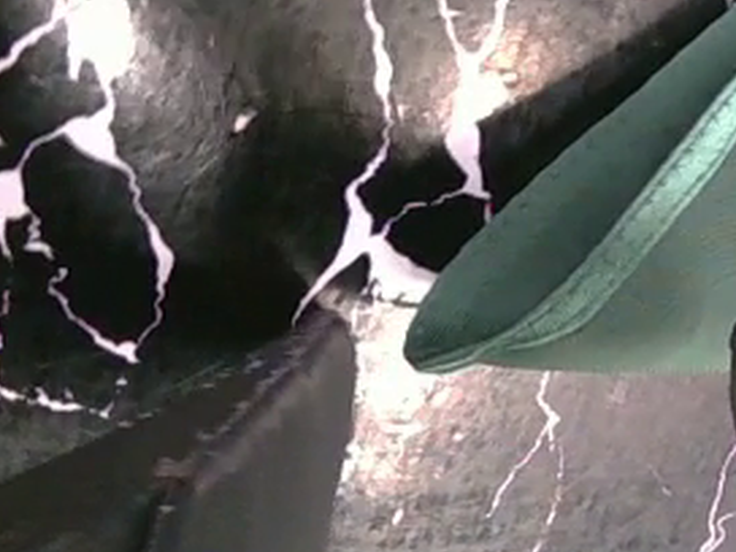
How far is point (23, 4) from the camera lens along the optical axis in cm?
12.5

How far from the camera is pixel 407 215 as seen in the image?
15.4 cm

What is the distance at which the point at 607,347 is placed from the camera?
168mm

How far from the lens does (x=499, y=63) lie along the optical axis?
151mm

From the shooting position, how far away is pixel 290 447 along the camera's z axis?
0.420ft

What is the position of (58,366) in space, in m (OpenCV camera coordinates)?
(-0.038, 0.011, 0.142)

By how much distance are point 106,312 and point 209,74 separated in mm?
33

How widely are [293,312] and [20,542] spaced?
0.077 m

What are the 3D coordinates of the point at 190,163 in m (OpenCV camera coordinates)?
(-0.022, -0.014, 0.139)

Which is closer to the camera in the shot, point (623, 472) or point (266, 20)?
point (266, 20)

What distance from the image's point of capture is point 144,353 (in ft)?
0.479

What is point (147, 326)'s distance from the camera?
0.475 feet

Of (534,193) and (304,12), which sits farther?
(534,193)

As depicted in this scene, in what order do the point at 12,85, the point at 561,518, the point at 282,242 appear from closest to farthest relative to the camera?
the point at 12,85 < the point at 282,242 < the point at 561,518

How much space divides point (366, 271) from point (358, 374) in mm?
16

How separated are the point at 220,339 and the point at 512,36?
0.059 metres

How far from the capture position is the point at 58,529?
8.2cm

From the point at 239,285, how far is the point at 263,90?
1.06 inches

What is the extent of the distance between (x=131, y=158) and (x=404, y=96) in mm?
37

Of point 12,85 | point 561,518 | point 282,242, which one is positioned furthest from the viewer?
point 561,518

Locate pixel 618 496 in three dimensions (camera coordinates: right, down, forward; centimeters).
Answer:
(4.6, 4.1, 19.4)

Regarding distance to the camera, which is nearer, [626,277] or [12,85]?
[12,85]

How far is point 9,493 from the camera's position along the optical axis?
3.60 inches
